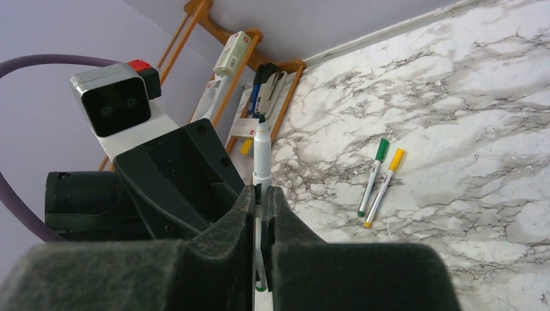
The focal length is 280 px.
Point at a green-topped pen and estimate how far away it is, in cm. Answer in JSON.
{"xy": [382, 147], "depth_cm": 48.4}
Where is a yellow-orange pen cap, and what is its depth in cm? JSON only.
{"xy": [399, 151], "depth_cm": 45.9}
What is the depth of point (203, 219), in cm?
17.5
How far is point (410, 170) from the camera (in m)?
0.444
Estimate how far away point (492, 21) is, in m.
0.454
